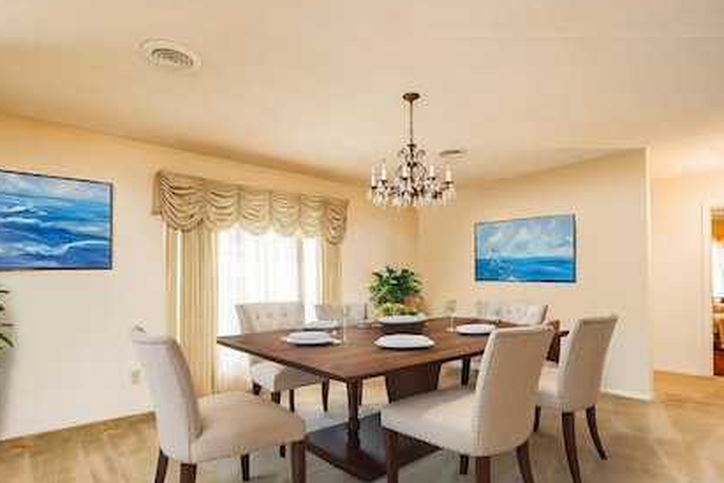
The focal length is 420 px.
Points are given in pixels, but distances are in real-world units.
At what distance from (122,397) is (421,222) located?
13.4 feet

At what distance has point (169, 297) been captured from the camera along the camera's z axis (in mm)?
3778

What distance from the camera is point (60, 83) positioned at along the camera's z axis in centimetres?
269

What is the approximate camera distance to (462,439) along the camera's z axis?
5.66 ft

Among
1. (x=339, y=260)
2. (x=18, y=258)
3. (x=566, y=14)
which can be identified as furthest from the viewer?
(x=339, y=260)

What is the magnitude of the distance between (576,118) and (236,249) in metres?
3.25

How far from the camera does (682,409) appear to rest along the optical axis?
130 inches

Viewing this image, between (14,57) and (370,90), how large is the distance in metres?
1.91

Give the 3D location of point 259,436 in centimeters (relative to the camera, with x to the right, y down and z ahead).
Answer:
(-45, 89, 184)

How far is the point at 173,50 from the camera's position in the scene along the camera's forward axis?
2.26 m

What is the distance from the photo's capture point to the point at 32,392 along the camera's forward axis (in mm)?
3102

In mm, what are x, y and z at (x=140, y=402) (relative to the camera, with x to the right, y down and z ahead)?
(-1863, 1384, 3541)

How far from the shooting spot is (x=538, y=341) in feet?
5.74

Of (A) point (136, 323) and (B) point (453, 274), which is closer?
(A) point (136, 323)

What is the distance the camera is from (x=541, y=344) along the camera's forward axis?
1779mm

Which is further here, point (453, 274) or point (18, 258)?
point (453, 274)

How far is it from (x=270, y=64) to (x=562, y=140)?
2.54 m

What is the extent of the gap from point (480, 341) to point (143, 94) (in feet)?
8.59

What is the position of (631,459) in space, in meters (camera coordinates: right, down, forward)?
(1.71, 1.38, 2.42)

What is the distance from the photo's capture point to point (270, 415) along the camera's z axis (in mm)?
1931

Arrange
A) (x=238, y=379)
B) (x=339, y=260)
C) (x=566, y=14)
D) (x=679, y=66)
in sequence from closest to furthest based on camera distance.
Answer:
(x=566, y=14), (x=679, y=66), (x=238, y=379), (x=339, y=260)

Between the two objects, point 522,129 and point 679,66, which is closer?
point 679,66

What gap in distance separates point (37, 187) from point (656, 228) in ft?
20.2
